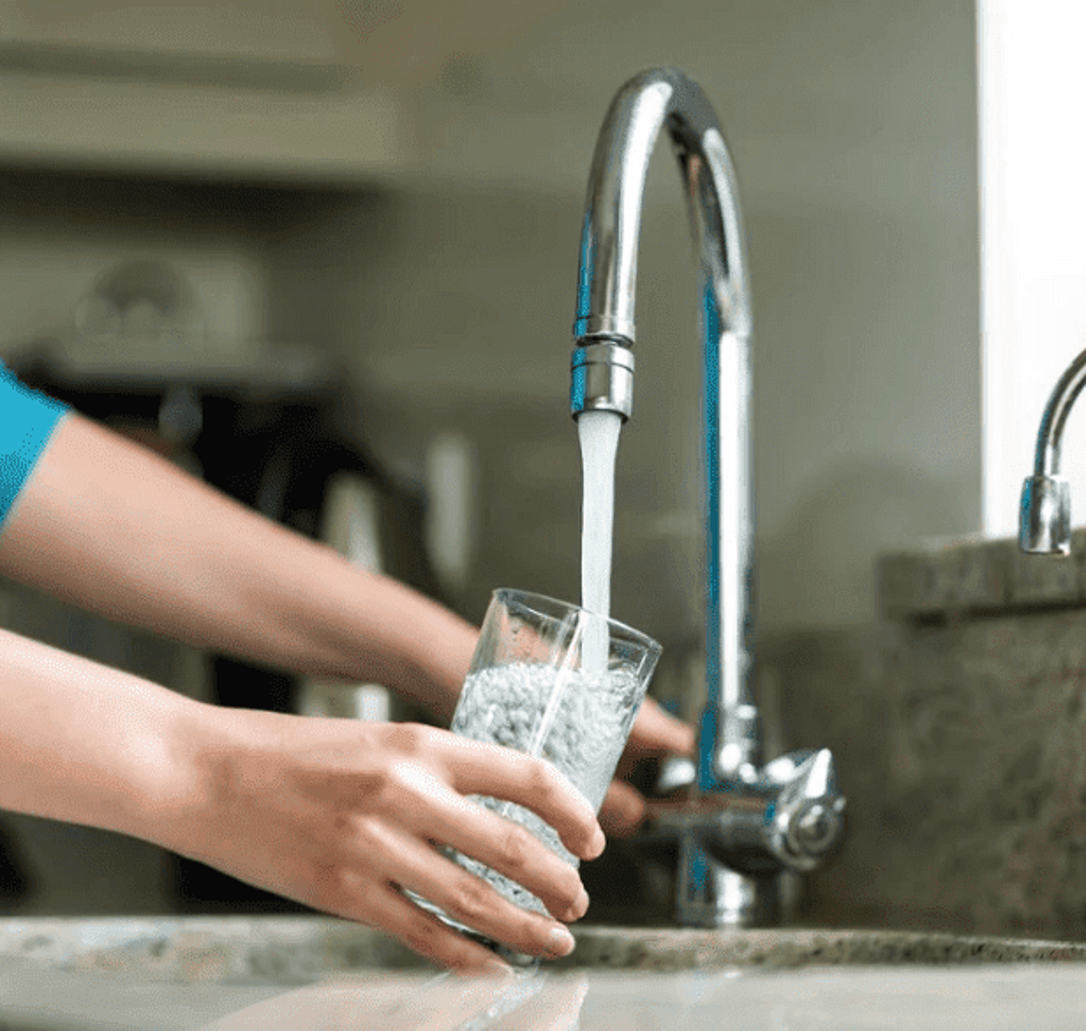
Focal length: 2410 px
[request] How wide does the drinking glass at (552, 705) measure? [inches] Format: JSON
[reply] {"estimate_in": 2.7}
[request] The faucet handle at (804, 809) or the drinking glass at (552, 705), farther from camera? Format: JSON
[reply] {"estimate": "faucet handle"}
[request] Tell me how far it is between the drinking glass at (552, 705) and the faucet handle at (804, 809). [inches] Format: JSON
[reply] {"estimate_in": 8.5}
